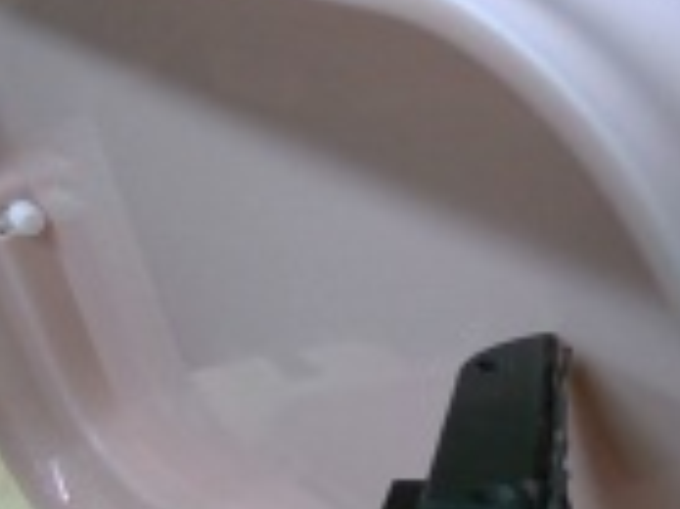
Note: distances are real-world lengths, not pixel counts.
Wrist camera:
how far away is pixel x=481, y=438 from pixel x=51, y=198 15.8 centimetres
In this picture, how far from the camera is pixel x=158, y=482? 25.1 centimetres
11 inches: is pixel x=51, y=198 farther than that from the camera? no
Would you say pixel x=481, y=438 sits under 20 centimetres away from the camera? yes
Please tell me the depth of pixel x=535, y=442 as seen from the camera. 7.8 centimetres
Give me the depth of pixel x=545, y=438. 8.1 centimetres
